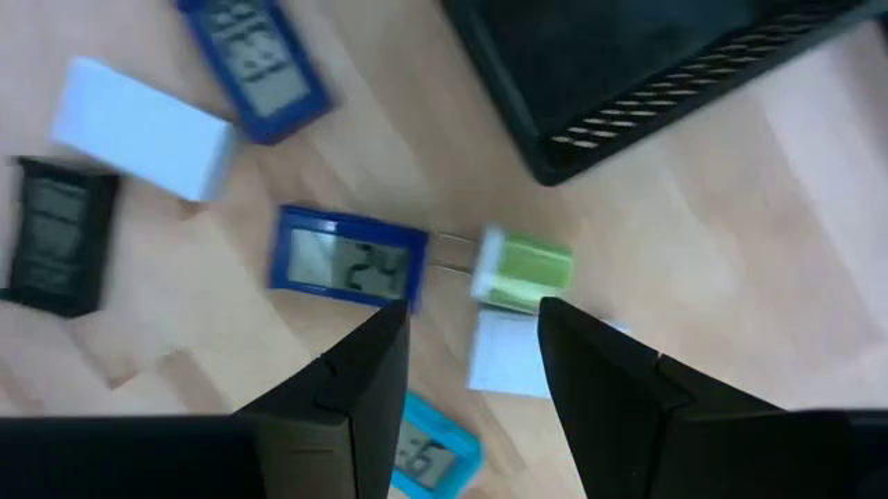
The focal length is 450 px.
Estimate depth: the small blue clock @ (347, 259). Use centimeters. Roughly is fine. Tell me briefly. Looking through the camera, the small blue clock @ (347, 259) is about 19cm away.
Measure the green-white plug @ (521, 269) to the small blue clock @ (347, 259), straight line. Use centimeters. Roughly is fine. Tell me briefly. A string stretched from the green-white plug @ (521, 269) to the small blue clock @ (347, 259) would measure 7cm.
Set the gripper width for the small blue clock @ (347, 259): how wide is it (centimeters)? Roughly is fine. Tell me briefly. In reality, the small blue clock @ (347, 259) is 4cm wide.
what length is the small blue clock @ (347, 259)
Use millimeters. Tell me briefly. The physical length of the small blue clock @ (347, 259) comes to roughly 63mm.
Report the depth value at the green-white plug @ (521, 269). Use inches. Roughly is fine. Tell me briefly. Looking through the camera, the green-white plug @ (521, 269) is about 7in away.
